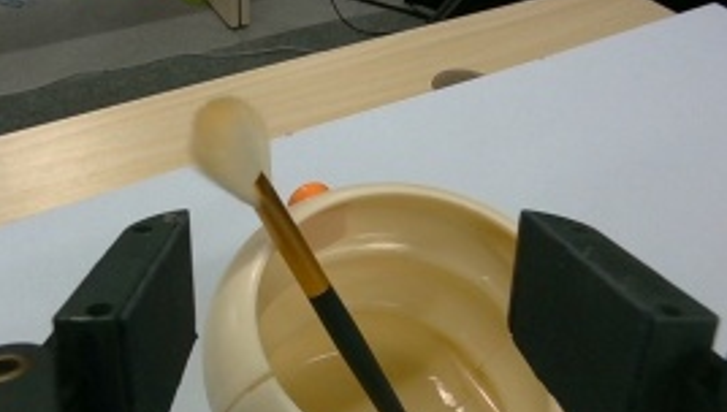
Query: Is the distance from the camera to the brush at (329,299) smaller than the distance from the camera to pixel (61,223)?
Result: yes
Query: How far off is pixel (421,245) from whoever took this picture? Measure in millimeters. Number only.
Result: 190
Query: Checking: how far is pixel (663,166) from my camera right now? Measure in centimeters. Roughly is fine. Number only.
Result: 36
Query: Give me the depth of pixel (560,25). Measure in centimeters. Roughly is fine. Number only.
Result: 51
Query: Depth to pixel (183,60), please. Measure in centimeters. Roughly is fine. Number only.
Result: 158
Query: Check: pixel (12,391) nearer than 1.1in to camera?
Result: no
